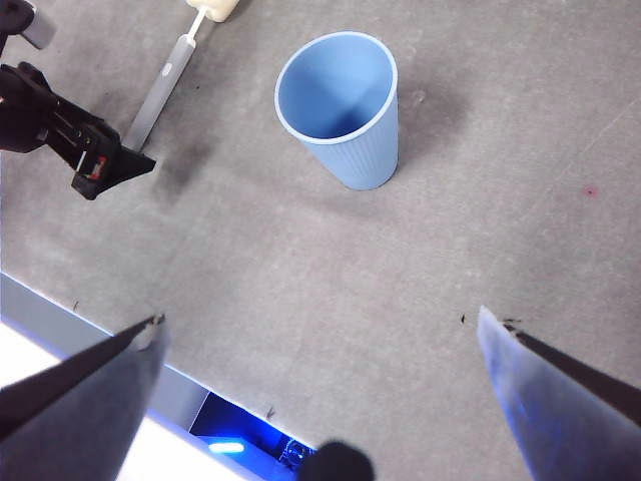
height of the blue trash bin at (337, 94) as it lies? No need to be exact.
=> About 0.11 metres
